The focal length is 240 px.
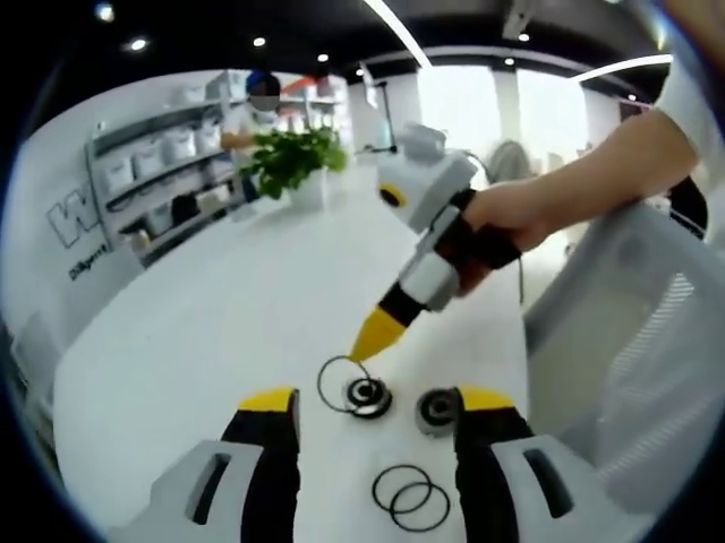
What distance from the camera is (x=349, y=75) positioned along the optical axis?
377.9cm

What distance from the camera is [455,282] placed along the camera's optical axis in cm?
16.3

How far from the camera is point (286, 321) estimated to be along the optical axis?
0.312 meters

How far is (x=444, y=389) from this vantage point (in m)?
0.182

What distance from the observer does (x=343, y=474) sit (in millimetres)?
143

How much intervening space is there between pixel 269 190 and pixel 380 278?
0.567 m

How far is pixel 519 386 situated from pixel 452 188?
18.8 cm

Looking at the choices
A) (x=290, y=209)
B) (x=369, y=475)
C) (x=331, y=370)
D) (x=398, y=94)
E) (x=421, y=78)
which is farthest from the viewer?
(x=398, y=94)

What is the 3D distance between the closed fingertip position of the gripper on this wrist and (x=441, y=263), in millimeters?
86

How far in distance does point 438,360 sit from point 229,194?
9.008ft

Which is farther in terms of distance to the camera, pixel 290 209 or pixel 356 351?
pixel 290 209

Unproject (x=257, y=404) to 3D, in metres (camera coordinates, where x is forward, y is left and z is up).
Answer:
(0.083, 0.047, -0.053)

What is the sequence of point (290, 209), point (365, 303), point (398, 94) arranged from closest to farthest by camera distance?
point (365, 303) → point (290, 209) → point (398, 94)

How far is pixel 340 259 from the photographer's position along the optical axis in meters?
0.440

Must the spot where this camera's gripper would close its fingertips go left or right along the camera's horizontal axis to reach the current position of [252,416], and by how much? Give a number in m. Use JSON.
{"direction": "left", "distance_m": 0.049}

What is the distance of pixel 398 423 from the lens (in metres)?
0.178

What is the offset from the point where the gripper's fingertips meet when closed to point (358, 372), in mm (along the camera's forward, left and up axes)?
(115, 16, -37)

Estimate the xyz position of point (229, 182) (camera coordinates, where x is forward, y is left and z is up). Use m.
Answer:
(2.351, 1.679, 1.136)

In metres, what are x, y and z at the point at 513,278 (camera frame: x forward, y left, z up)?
(0.316, -0.214, -0.001)

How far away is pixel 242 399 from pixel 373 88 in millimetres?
2224

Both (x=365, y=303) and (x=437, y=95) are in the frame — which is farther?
(x=437, y=95)

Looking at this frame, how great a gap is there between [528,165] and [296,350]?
1003 mm

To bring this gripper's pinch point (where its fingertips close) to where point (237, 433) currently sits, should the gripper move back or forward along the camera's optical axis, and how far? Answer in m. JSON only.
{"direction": "back", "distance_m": 0.055}

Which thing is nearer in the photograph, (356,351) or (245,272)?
(356,351)

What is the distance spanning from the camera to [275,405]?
0.270 feet

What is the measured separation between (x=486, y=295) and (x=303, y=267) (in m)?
0.316

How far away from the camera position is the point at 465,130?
390.2cm
